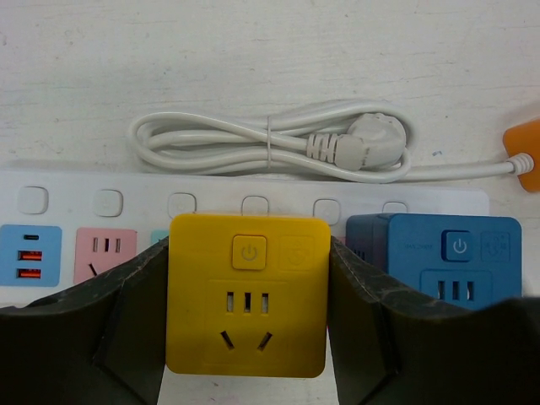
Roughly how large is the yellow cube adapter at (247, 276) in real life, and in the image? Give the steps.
Actual span: about 5.8 cm
Edge pixels: (244, 374), (250, 216)
Apparent span = sqrt((250 - 244)^2 + (374 - 216)^2) = 158 px
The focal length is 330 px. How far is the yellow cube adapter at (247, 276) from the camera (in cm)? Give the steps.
Distance from the camera = focal length * actual span / apparent span = 330 * 5.8 / 158 = 12.1 cm
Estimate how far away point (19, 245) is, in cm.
18.1
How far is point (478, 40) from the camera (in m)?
0.24
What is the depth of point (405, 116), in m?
0.20
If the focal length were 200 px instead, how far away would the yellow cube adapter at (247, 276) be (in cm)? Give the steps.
Distance from the camera = focal length * actual span / apparent span = 200 * 5.8 / 158 = 7.3 cm
